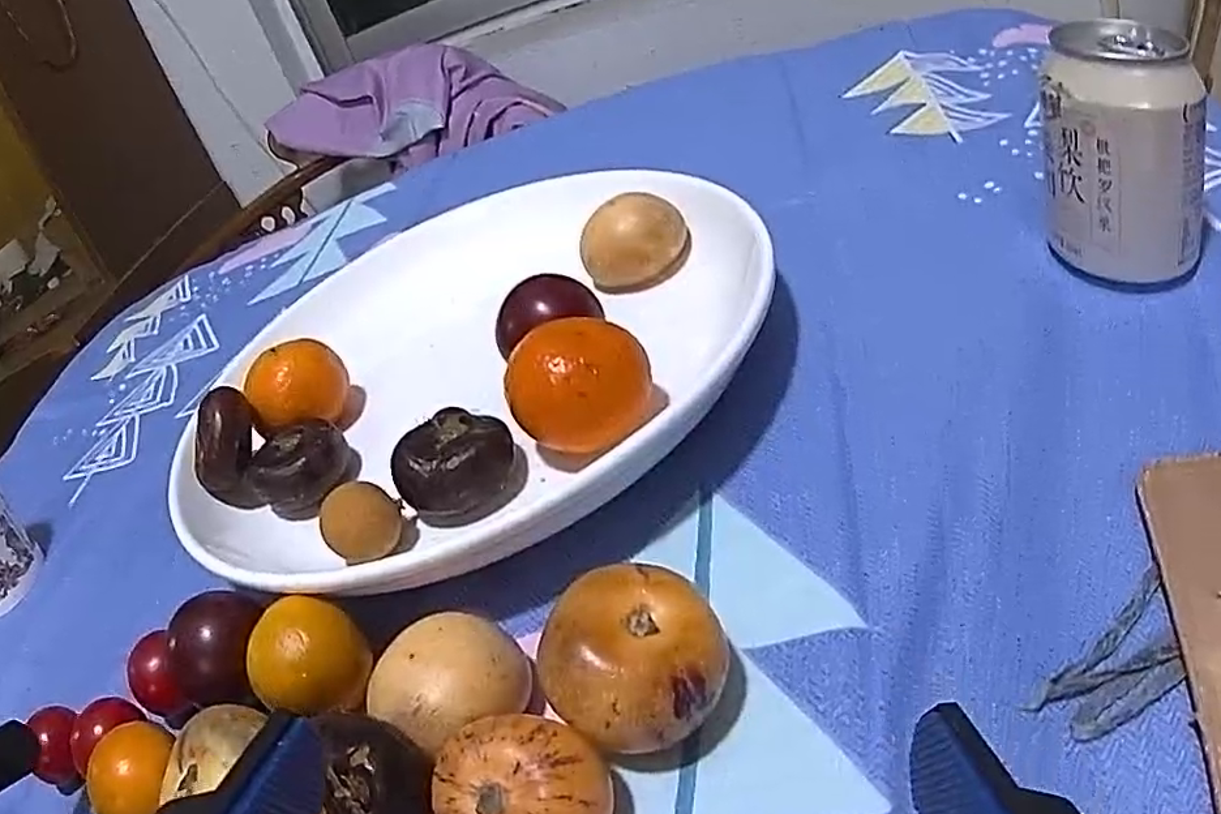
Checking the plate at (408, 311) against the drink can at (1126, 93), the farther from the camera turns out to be the plate.
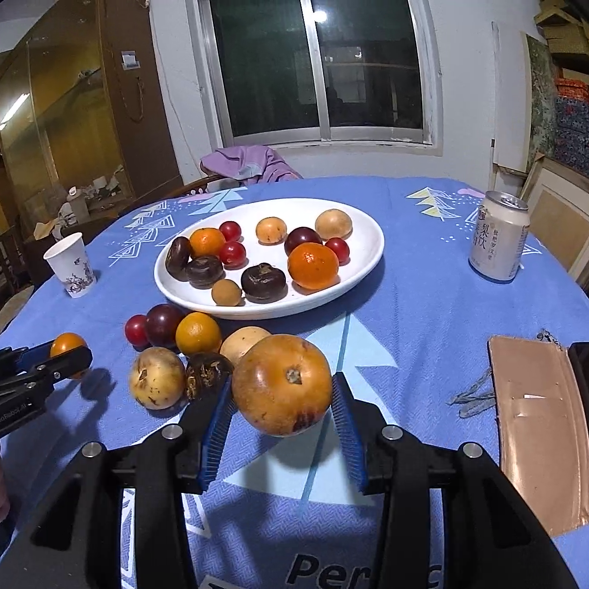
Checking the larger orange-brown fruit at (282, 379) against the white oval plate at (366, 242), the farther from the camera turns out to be the white oval plate.
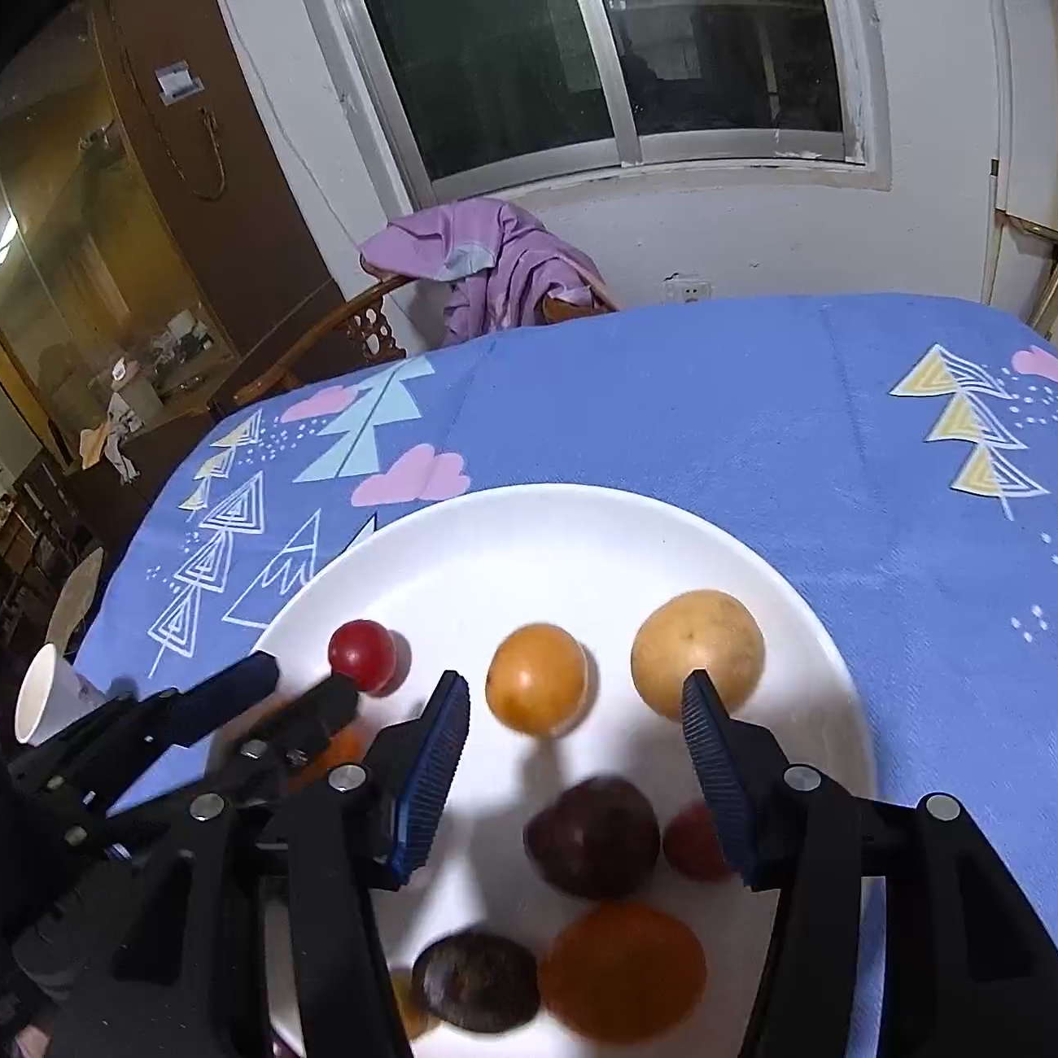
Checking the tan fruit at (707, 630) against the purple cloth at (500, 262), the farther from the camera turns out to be the purple cloth.
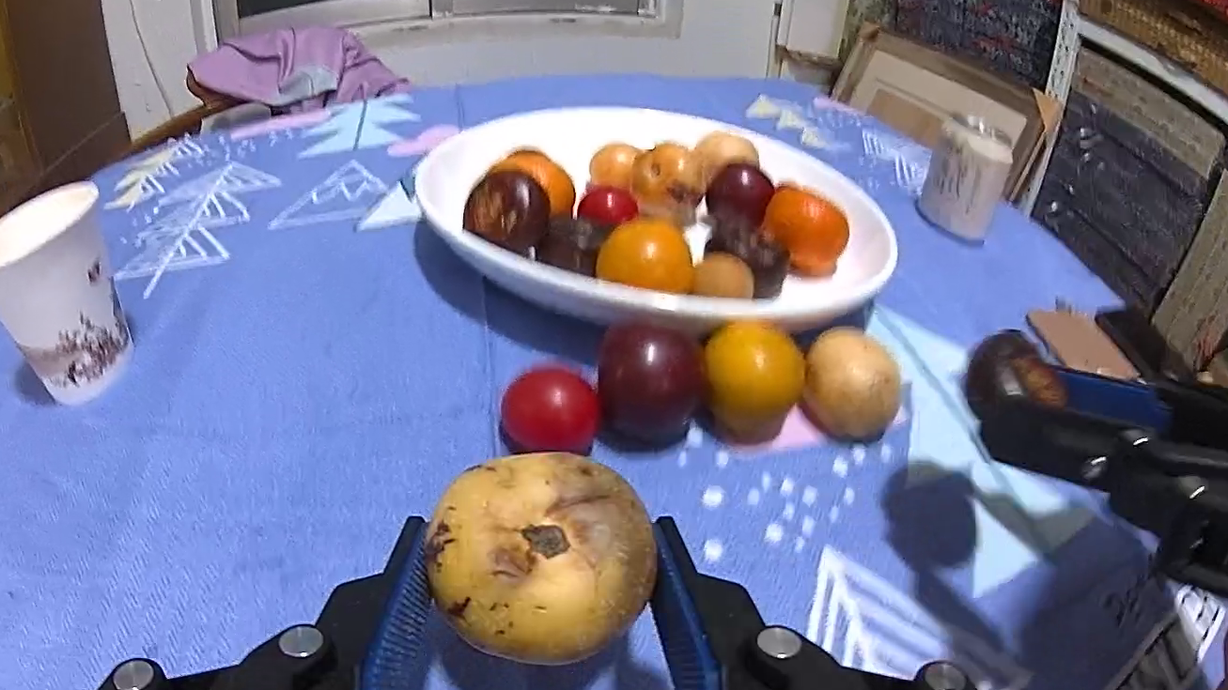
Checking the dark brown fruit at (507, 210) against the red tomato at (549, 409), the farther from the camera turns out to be the dark brown fruit.
